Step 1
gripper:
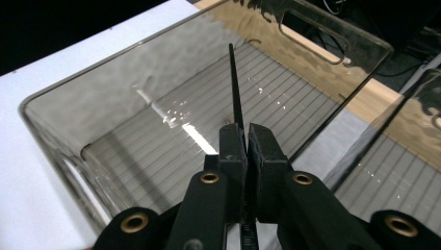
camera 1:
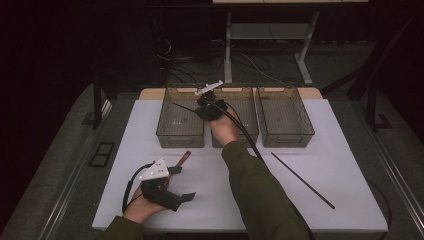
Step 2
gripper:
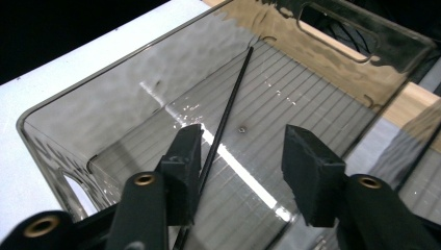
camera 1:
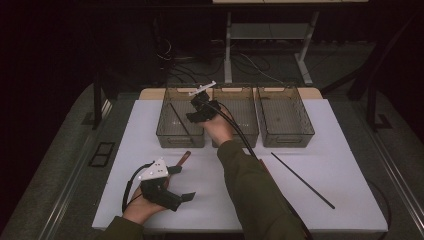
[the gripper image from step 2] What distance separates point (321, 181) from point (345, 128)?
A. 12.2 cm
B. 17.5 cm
B.
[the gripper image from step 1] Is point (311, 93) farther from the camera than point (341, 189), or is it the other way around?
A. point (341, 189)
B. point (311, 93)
B.
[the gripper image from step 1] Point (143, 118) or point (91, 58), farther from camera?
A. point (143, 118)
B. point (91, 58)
B.
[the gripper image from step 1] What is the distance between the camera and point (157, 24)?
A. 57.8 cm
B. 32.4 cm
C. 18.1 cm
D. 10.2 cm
B.
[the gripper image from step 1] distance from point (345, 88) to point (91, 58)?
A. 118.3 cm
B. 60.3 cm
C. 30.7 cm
C.
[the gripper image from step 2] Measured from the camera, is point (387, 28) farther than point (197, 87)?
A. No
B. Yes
A.
